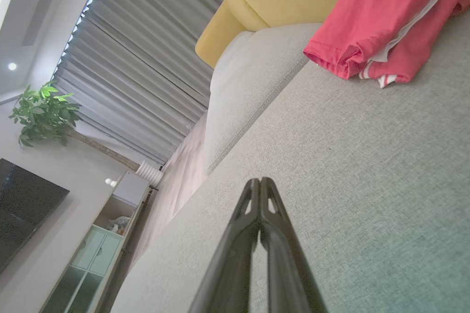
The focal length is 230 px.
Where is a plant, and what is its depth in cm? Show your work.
Position in the image: (43, 112)
Edge pixels: (26, 146), (58, 94)
Size in pixels = √((58 - 26)² + (146 - 94)²) = 61 px
Actual size ≈ 75.6 cm
Distance from the camera = focal length · actual size / size in pixels = 230 · 75.6 / 61 = 285.0 cm
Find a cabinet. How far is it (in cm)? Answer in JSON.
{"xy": [103, 240], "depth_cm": 213.1}
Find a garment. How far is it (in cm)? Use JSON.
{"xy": [385, 25], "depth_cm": 17.8}
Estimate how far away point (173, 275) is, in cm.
31.9
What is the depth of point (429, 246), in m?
0.12
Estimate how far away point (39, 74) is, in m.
3.16
